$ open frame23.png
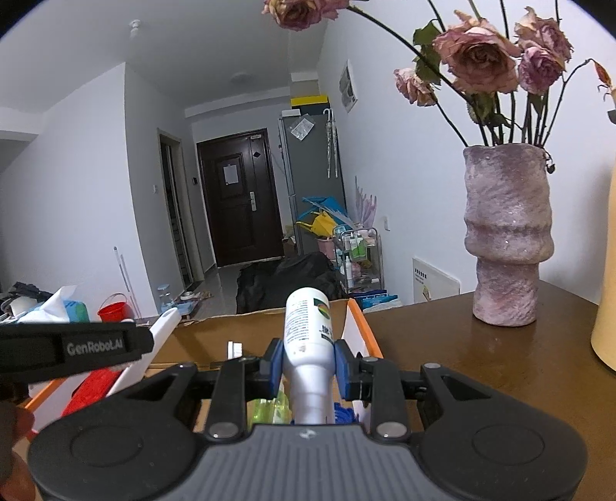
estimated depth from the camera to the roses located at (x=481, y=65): 0.15 m
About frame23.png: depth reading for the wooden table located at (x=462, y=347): 0.31 m
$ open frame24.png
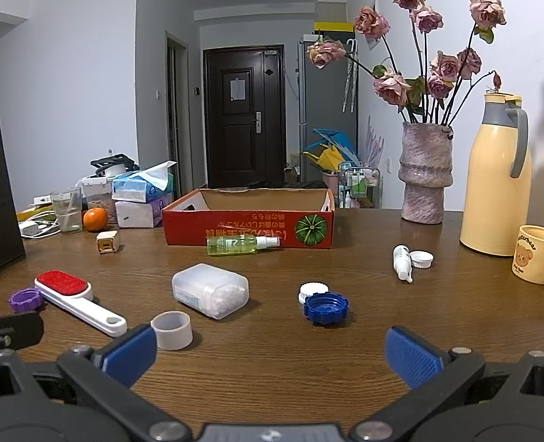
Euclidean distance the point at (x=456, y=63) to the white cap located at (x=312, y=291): 0.56 m
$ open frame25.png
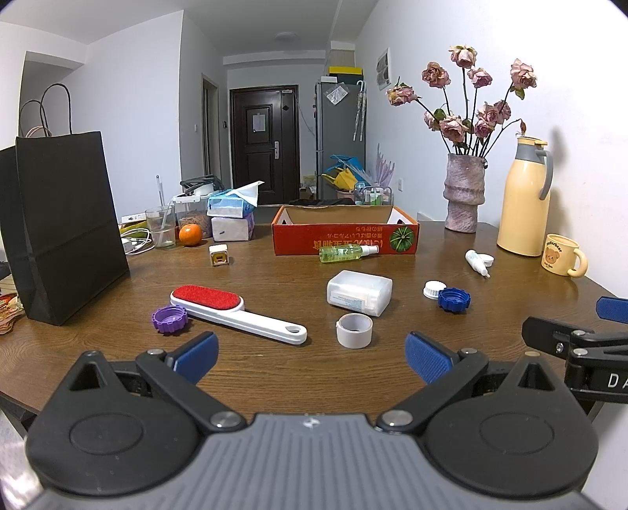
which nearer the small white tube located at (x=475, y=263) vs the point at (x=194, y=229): The small white tube located at (x=475, y=263)
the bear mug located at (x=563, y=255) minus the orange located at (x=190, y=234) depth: -0.23 m
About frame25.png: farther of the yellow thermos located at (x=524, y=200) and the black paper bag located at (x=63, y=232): The yellow thermos
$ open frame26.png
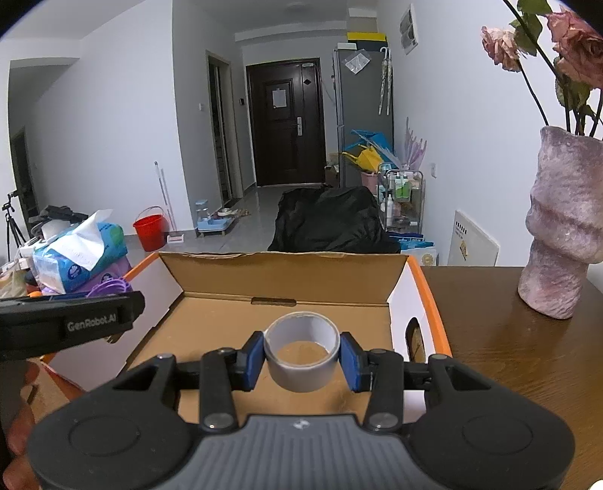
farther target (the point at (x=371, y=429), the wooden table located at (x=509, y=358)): The wooden table located at (x=509, y=358)
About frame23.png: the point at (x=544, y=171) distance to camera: 0.25 m
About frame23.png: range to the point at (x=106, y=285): 2.35 m
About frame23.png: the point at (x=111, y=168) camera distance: 2.09 m
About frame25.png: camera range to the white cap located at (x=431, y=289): 0.46 m
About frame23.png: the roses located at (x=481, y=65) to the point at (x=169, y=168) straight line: 3.97 m
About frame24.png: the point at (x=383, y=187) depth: 2.31 m
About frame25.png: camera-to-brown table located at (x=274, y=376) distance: 0.31 m
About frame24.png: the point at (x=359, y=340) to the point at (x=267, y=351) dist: 0.10 m
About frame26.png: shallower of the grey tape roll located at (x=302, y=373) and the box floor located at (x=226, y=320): The grey tape roll
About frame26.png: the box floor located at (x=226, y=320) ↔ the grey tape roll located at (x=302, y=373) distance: 0.23 m
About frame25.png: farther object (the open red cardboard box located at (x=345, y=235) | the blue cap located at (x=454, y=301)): The open red cardboard box
